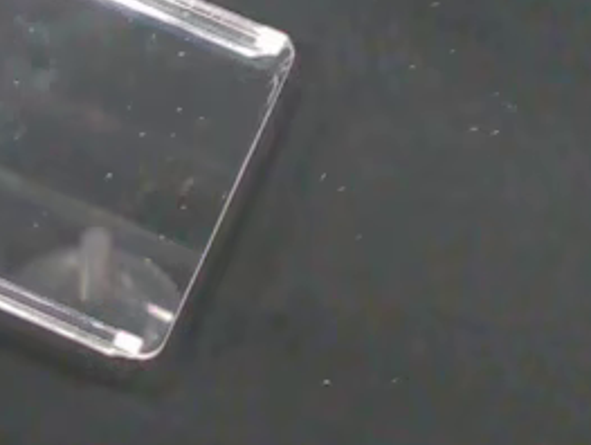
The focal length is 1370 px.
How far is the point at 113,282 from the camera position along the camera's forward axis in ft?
1.120

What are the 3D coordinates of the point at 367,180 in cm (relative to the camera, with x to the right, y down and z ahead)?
(1.9, -1.1, 36.0)

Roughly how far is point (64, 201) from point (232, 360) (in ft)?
0.195

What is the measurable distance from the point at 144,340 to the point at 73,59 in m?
0.079

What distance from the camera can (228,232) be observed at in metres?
0.350

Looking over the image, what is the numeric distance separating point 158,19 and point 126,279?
0.074m

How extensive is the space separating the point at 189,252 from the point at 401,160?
62mm

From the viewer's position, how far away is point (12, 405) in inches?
12.94

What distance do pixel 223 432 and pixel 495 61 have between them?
0.126 meters

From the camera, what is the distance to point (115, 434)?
329 millimetres

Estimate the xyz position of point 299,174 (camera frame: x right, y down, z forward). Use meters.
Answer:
(0.001, -0.013, 0.358)

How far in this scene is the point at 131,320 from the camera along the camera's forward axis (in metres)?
0.339

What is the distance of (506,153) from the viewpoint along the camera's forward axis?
36.7 centimetres

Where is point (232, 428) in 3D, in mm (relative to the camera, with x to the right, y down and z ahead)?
(-15, 50, 333)

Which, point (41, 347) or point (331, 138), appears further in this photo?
point (331, 138)

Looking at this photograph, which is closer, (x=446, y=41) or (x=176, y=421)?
(x=176, y=421)

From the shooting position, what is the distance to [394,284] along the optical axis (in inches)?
13.82

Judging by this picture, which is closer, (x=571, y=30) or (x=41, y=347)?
(x=41, y=347)

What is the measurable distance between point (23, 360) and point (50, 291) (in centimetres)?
1.9

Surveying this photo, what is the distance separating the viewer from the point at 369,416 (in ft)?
1.111

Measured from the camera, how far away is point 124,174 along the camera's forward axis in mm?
351
